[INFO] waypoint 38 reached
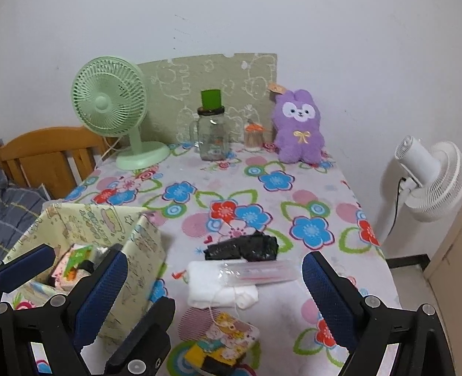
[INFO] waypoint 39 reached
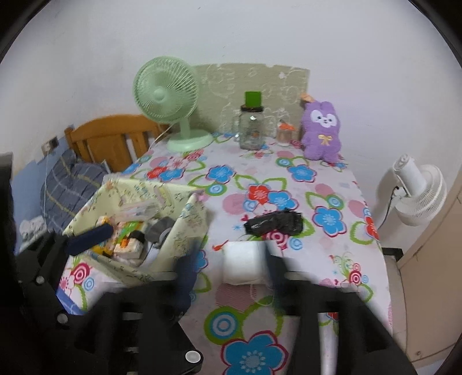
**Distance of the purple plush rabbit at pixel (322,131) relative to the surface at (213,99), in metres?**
I'd say 0.416 m.

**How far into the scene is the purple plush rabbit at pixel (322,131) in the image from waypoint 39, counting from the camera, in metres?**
The camera is 0.473 m from the purple plush rabbit at pixel (322,131) in the image from waypoint 39.

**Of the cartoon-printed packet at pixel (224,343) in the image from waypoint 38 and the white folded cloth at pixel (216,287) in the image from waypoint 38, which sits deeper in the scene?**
The white folded cloth is further away.

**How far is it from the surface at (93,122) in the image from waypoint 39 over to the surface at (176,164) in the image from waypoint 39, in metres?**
0.756 m

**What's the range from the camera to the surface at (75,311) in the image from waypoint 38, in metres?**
Depth: 0.058 m.

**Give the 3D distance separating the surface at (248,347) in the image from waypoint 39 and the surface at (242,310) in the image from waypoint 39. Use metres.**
approx 0.057 m

